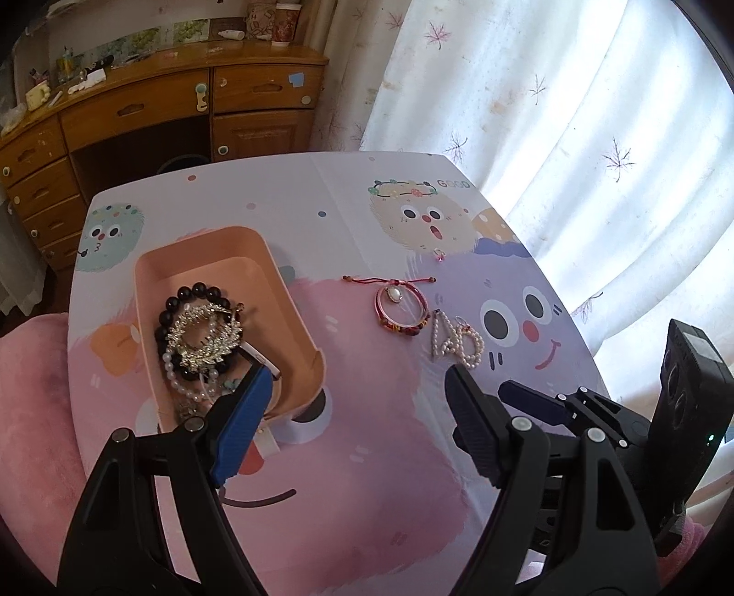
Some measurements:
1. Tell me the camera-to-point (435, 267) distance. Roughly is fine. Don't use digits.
thirty-five centimetres
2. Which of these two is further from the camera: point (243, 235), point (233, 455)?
point (243, 235)
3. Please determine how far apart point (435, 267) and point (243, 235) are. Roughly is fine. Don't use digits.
twenty-three centimetres
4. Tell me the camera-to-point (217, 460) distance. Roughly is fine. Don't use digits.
six centimetres
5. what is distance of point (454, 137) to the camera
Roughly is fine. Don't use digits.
fifty-two centimetres
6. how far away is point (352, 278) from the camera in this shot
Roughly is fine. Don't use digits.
thirty-one centimetres
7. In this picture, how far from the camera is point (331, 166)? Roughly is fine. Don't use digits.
forty-one centimetres
